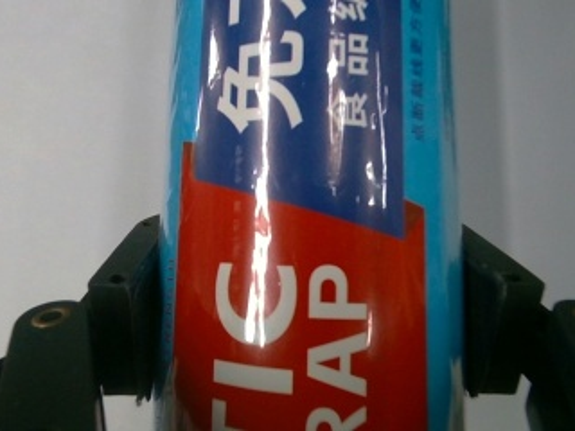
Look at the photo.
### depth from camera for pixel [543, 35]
Close to 19.5 centimeters.

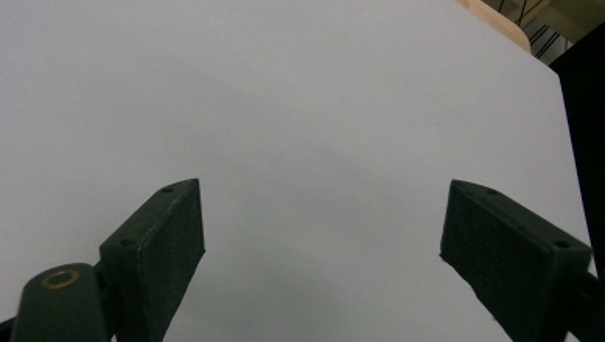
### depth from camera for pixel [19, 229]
Close to 11.1 centimeters.

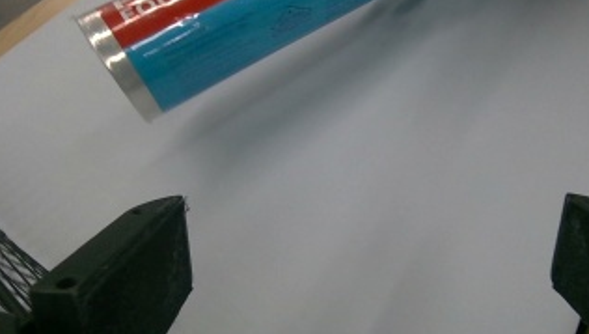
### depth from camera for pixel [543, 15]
Close to 27.4 centimeters.

